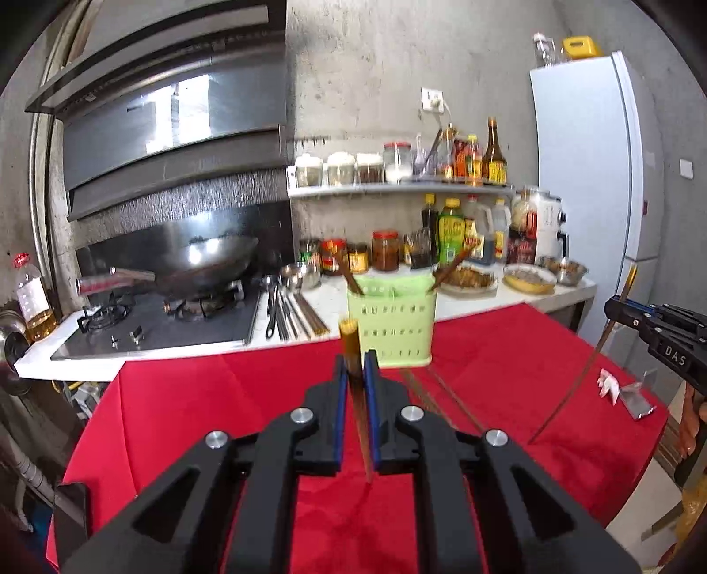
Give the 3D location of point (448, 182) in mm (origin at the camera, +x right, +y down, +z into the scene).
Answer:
(315, -380, 800)

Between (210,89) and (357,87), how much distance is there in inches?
18.84

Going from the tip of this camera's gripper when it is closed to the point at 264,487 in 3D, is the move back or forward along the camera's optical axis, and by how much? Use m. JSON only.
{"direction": "back", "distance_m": 0.081}

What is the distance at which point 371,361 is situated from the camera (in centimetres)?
11.4

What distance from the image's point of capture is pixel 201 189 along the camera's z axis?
736mm

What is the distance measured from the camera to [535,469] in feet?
0.160

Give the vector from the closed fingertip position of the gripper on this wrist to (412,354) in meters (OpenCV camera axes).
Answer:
(0.099, 0.059, 0.309)

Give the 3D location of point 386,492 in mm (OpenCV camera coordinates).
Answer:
(37, 211, 239)

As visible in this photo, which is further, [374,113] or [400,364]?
[374,113]

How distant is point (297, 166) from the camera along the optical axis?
27.68 inches

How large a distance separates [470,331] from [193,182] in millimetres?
904

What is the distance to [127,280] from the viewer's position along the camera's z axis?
16.61 inches

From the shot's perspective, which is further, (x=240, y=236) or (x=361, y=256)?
(x=361, y=256)

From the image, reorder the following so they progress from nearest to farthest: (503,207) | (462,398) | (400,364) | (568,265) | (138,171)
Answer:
1. (462,398)
2. (400,364)
3. (138,171)
4. (568,265)
5. (503,207)

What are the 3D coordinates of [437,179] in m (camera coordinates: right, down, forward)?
(0.270, -0.377, 0.782)

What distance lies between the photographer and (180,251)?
0.733 metres

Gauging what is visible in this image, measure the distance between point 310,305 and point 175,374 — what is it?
37.8 centimetres

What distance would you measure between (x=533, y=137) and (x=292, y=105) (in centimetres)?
104.1

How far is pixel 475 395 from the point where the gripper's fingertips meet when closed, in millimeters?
318

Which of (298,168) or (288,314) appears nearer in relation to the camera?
(288,314)

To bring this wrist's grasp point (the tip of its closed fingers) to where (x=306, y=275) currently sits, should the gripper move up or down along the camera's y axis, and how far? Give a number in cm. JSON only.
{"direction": "up", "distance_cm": 9.9}

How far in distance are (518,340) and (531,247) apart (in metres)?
0.508

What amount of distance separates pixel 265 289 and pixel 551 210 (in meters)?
1.052

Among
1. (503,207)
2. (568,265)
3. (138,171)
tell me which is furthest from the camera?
(503,207)

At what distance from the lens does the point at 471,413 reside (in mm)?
332

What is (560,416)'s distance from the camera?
11.27 inches

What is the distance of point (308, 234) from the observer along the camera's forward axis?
88.2cm
